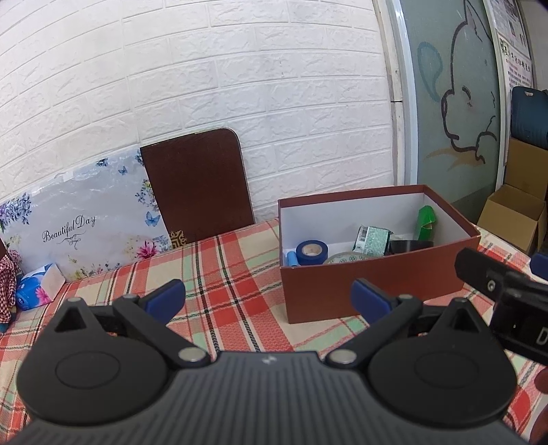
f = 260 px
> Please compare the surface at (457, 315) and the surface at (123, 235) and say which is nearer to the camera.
It looks like the surface at (457, 315) is nearer.
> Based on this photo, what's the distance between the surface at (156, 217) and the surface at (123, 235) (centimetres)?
My estimate is 9.1 centimeters.
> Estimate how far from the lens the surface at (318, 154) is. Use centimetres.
The depth is 64.0 centimeters.
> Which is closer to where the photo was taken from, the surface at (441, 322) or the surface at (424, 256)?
Going with the surface at (441, 322).
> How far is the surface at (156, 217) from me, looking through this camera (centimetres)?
Around 53.5 centimeters.
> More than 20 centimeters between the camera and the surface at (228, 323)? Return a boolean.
True
